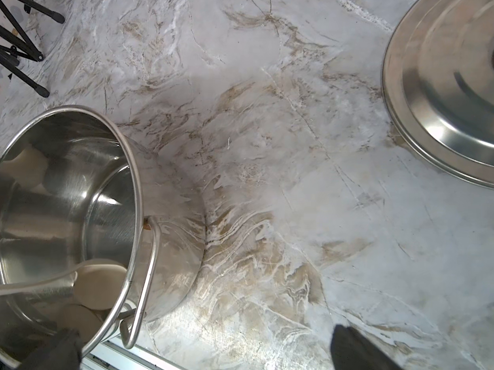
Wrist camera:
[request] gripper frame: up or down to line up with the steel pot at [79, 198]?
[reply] Down.
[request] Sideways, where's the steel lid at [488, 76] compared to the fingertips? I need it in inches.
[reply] 11.5in to the right.
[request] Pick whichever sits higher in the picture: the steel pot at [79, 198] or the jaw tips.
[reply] The steel pot at [79, 198].
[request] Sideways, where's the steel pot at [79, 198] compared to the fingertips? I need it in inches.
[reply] 8.9in to the left.
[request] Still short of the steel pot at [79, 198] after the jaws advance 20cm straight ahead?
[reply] Yes.
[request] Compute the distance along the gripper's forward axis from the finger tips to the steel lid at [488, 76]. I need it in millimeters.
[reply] Around 241mm.
